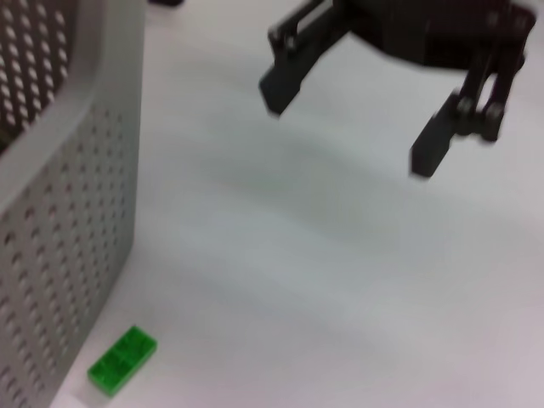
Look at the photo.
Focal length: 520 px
the green block located at <123, 361> camera range (centimeters):
25.0
distance camera to the spot at pixel <240, 126> (centimeters):
38.8
the spot at pixel <206, 281> depth (centimeters):
29.7
the spot at pixel <160, 141> observed depth (centimeters):
36.2
the spot at pixel <454, 378> distance from lens (centimeters):
28.8
